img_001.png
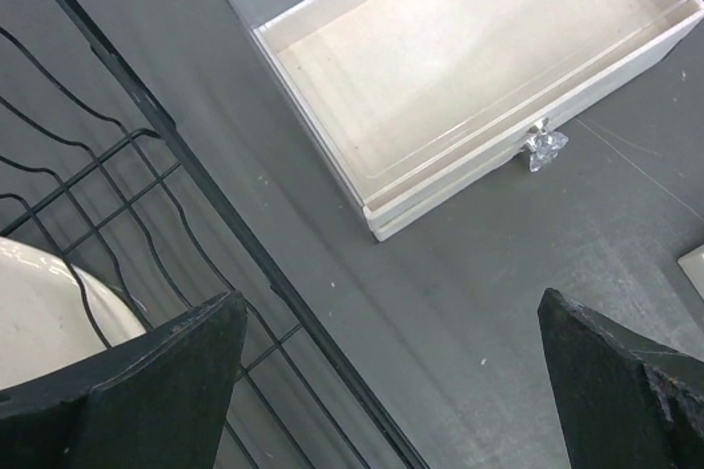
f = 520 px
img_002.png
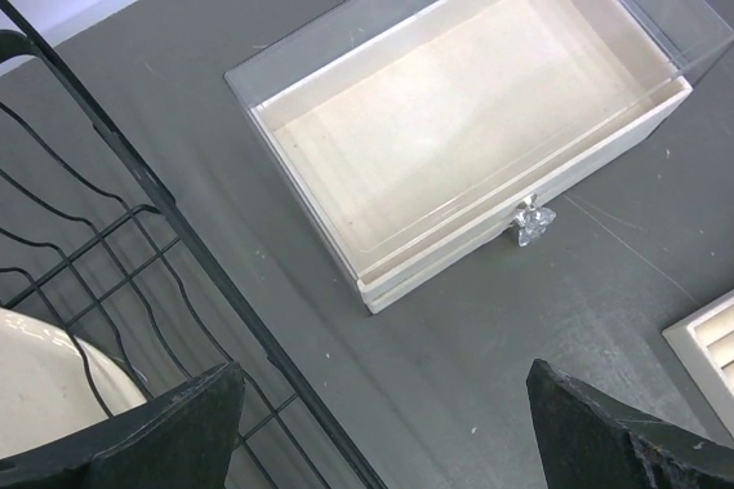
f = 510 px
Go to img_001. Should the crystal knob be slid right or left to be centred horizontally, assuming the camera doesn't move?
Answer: left
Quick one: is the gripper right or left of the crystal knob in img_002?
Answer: left
